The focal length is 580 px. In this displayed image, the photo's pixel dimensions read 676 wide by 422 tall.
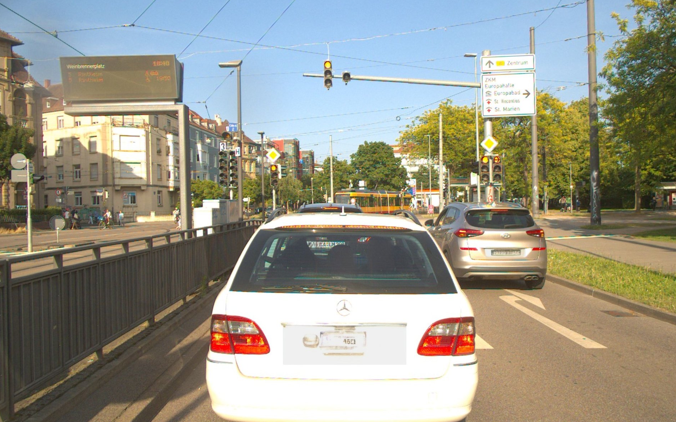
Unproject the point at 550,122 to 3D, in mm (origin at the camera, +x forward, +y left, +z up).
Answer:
(49181, -18128, 7255)

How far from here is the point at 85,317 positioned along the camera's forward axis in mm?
4651

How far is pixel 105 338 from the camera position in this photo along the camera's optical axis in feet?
16.5

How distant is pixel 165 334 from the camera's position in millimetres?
6198

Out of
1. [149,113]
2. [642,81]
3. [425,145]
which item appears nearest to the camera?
[149,113]

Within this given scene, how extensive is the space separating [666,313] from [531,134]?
37346 mm

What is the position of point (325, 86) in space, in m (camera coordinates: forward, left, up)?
(18.95, 0.41, 3.88)

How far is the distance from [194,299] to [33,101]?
55.3 meters

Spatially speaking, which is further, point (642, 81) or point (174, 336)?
point (642, 81)

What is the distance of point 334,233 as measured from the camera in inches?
144

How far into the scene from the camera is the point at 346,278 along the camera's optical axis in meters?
3.44

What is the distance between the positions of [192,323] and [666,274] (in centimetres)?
893

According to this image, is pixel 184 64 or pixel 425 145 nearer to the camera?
pixel 184 64

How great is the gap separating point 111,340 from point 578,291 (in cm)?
868

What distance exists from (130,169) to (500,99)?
63.7 m

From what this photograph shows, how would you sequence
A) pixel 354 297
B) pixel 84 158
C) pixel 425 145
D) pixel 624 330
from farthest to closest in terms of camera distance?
pixel 84 158
pixel 425 145
pixel 624 330
pixel 354 297

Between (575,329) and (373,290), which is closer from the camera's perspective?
(373,290)

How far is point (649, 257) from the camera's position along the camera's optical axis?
14.0m

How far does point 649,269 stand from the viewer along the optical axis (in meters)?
11.6

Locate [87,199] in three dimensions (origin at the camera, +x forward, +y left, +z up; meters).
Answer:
(75.19, 32.38, 1.47)

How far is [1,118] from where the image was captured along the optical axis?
41.6 metres

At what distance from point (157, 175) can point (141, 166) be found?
403 cm

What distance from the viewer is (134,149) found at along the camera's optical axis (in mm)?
74375
